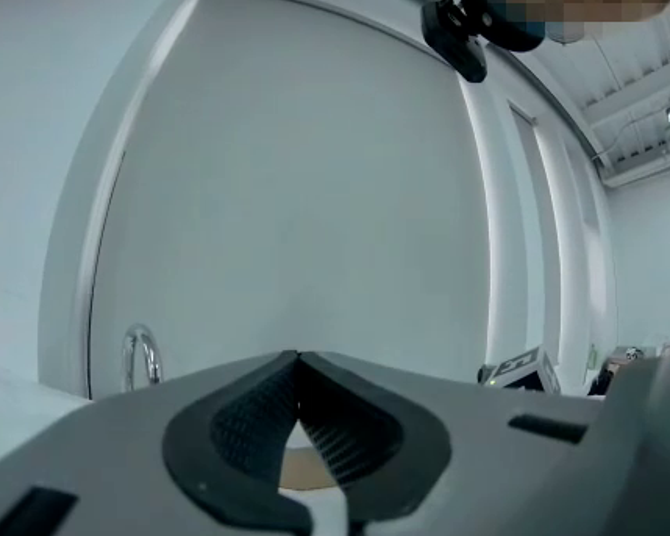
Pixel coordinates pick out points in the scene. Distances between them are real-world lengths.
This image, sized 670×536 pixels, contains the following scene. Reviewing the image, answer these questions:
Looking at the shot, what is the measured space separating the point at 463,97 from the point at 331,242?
1277 mm

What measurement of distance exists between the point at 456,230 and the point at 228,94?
41.42 inches

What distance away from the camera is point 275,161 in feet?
2.25

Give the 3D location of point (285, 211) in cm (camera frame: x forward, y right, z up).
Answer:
(69.2, -15.1, 17.2)

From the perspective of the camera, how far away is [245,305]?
635 millimetres

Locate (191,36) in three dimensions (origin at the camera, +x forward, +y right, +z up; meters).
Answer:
(0.567, -0.544, 0.920)

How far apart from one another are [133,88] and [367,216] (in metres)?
0.91

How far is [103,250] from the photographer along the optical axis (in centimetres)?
47.8

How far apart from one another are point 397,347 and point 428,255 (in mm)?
366

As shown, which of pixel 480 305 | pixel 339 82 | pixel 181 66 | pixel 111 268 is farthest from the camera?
pixel 480 305

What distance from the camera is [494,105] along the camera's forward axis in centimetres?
104.2

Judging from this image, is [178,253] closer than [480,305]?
Yes

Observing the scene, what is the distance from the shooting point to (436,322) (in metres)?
0.91

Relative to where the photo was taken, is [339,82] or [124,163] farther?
[339,82]

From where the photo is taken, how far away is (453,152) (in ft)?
3.37

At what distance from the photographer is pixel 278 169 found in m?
0.69

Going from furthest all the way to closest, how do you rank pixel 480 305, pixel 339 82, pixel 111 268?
1. pixel 480 305
2. pixel 339 82
3. pixel 111 268

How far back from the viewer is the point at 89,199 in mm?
412

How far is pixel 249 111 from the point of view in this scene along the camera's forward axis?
0.66 meters

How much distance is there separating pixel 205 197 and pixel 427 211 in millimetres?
815

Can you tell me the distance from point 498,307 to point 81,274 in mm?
1591

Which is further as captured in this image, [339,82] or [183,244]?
[339,82]

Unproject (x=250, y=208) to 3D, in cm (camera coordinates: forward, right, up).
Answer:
(65.2, -24.8, 17.5)
